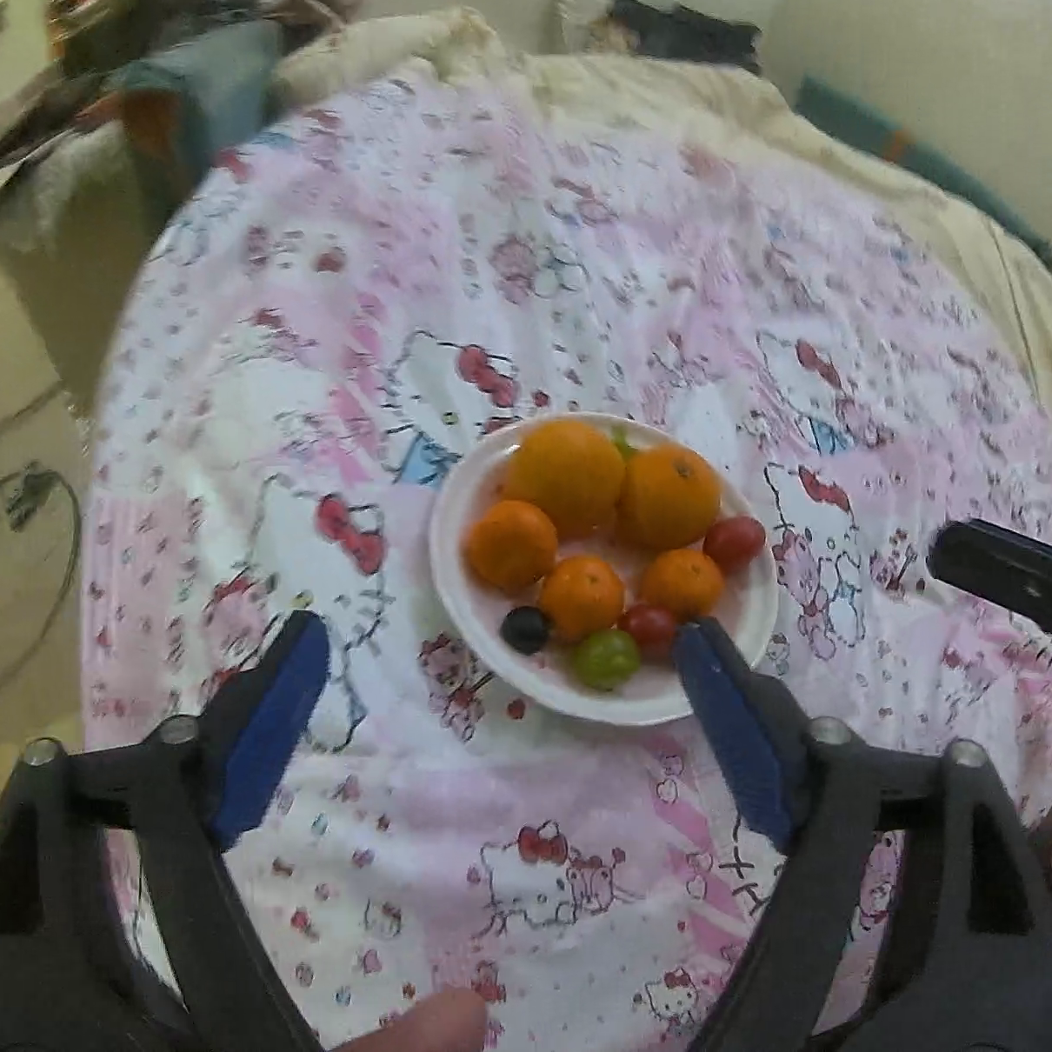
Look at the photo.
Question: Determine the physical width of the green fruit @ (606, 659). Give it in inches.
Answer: 1.3 inches

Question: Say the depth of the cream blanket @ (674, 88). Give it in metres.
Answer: 0.965 metres

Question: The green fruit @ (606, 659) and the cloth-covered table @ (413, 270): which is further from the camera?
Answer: The cloth-covered table

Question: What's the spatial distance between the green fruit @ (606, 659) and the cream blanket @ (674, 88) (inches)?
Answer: 50.8 inches

